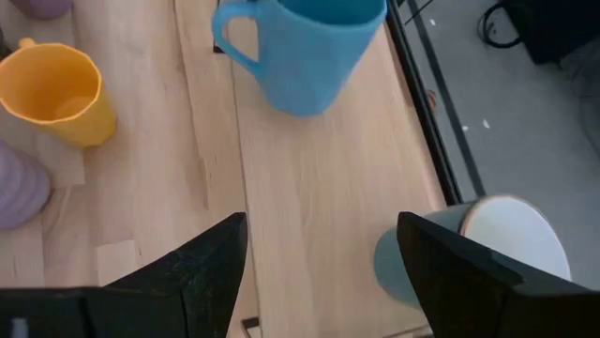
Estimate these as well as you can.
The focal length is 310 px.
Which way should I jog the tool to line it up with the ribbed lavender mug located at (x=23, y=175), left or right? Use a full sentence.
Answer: Horizontally, the ribbed lavender mug located at (x=23, y=175) is offset from the gripper to the left.
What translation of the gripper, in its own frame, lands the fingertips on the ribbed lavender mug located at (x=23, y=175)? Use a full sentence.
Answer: Measured from the fingertips in the gripper's own frame, the ribbed lavender mug located at (x=23, y=175) lies 11.2 inches left, 2.1 inches down and 7.3 inches forward.
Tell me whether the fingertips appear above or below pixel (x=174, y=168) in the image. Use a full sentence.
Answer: In the image, the fingertips are below pixel (x=174, y=168).
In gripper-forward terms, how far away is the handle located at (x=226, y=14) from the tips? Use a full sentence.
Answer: Depth-wise, along the approach, the handle located at (x=226, y=14) lies in front of the fingers by 5.3 inches.
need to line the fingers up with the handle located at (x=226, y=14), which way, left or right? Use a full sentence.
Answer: The handle located at (x=226, y=14) lies to the gripper's left.
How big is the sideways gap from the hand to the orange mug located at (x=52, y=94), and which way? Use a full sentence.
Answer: To be in line with the orange mug located at (x=52, y=94), the fingertips should slide 11.8 inches left.
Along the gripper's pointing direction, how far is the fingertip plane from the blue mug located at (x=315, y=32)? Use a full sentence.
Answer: For the fingertips to be even with the blue mug located at (x=315, y=32), the arm must advance 4.5 inches.
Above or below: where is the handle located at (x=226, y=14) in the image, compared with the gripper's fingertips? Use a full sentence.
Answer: In the image, the handle located at (x=226, y=14) is above the gripper's fingertips.
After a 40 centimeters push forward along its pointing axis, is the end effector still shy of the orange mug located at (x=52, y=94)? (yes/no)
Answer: No
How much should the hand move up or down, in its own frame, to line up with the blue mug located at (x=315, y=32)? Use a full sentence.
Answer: The up/down move of the end effector in its own frame that lines it up with the blue mug located at (x=315, y=32) is 2.8 inches up.
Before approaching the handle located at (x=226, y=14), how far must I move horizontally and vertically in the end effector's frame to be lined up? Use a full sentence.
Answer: To line the gripper up with the handle located at (x=226, y=14) in its own frame, it should move 2.3 inches left and 3.3 inches up.
